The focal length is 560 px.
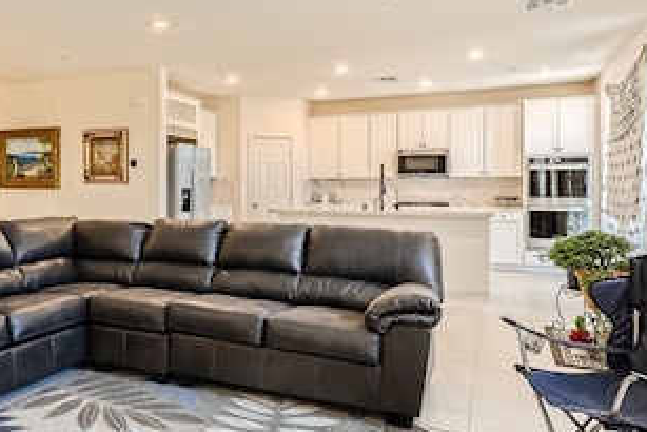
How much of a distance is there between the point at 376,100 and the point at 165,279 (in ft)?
20.2

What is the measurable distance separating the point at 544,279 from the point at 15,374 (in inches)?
266

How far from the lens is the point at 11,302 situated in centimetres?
325

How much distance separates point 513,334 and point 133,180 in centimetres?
434

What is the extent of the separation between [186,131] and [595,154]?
213 inches

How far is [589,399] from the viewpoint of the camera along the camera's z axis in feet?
7.64

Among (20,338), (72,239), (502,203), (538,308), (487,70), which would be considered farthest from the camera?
(502,203)

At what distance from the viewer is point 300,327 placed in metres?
3.21

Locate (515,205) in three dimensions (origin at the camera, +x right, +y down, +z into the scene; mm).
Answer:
(2671, -181, 9016)

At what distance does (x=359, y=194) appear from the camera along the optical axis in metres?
9.65

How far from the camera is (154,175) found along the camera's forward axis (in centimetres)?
647

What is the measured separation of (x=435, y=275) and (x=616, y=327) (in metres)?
1.17

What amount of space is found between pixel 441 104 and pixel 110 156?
16.7 feet

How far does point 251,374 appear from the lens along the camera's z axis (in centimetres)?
328

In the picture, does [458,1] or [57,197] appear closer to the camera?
[458,1]

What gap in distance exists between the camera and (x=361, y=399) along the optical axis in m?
3.12

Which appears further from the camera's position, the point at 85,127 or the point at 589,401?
the point at 85,127

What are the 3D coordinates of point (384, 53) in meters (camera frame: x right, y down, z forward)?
(0.59, -1.76, 6.27)

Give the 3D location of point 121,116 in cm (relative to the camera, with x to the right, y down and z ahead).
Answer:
(-254, -123, 662)

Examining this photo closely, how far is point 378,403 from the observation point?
3094mm

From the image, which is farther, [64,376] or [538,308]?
[538,308]

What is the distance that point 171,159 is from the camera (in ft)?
22.3

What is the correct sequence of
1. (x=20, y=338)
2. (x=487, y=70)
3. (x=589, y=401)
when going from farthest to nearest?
(x=487, y=70), (x=20, y=338), (x=589, y=401)
